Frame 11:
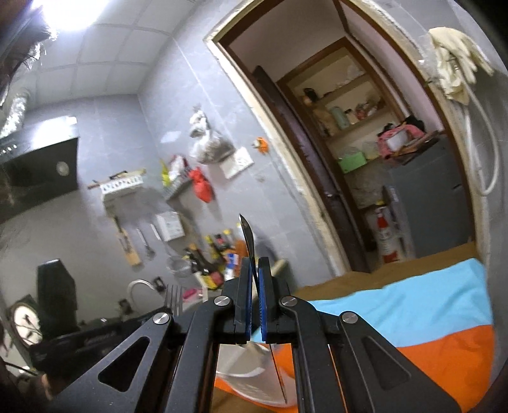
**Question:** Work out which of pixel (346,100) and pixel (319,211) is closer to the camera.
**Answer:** Pixel (319,211)

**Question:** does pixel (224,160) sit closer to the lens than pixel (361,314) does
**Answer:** No

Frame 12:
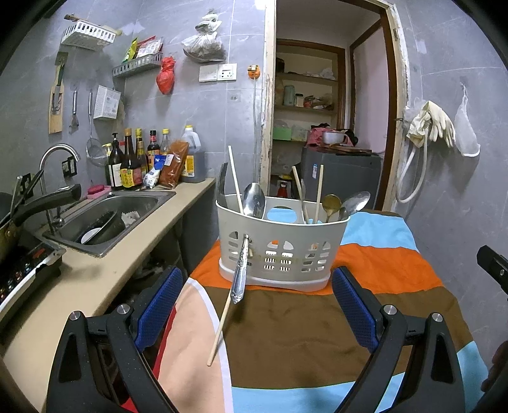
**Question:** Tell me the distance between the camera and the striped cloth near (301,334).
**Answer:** Around 21.1 centimeters

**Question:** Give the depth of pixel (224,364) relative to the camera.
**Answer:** Around 16.9 centimeters

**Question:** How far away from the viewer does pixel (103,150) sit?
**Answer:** Around 65.5 centimeters

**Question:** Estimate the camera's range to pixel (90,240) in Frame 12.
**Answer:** Around 38.7 centimeters

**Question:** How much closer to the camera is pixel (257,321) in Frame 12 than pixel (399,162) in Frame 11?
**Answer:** 61.4 centimeters

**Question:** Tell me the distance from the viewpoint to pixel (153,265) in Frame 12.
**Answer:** Around 80.1 centimeters

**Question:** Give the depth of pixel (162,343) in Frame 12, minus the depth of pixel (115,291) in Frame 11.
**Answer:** -54.6 centimeters

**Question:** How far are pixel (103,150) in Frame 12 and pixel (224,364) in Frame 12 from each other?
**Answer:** Around 94.1 centimeters

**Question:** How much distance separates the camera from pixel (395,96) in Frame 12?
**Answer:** Around 70.0 centimeters

